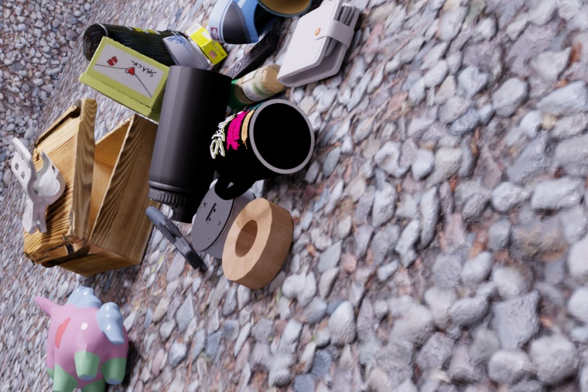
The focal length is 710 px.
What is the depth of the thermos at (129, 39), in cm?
125.0
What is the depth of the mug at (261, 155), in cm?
79.3
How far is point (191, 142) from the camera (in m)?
0.903
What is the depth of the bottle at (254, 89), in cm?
94.7
